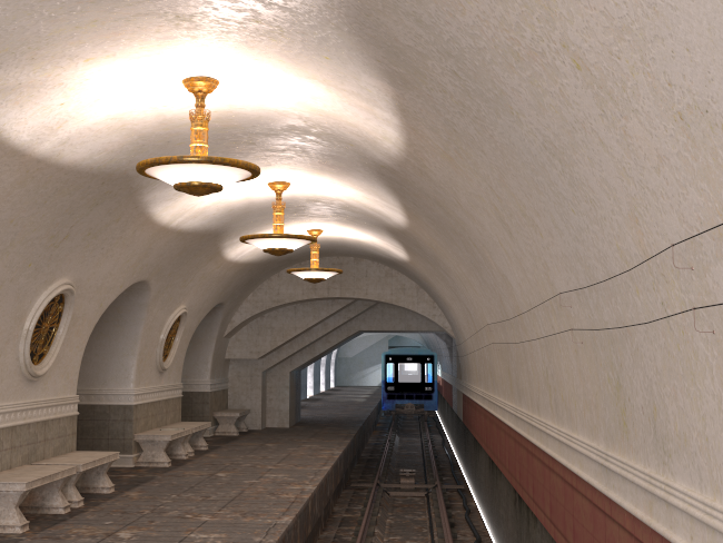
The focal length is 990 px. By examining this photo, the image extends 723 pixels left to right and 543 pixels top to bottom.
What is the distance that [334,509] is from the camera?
18.2 meters

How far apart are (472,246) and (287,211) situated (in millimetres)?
5968

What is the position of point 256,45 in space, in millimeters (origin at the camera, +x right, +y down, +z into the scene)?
(-744, -1603, 6919)

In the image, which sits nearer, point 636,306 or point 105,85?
point 636,306

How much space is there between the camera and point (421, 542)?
15.7 m

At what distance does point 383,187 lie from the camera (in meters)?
11.2

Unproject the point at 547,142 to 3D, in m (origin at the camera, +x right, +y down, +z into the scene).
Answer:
(0.89, -0.62, 4.74)

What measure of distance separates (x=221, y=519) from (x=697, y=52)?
356 inches

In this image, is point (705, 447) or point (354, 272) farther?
point (354, 272)

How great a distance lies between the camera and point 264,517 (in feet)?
35.7

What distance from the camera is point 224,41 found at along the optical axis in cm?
697

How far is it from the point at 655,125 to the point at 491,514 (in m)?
13.5

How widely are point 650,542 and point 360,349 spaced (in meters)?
54.5

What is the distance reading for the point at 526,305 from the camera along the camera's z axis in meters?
8.31

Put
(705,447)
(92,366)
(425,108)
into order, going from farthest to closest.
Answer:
(92,366)
(425,108)
(705,447)

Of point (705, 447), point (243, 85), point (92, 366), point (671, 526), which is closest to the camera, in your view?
point (705, 447)

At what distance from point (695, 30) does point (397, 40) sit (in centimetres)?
300

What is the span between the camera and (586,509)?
6637 mm

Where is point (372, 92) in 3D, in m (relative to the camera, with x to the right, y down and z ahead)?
(0.07, -1.28, 7.06)

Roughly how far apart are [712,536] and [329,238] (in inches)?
603

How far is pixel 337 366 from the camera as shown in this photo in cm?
5977

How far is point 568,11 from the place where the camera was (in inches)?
133

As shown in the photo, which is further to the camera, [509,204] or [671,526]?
[509,204]
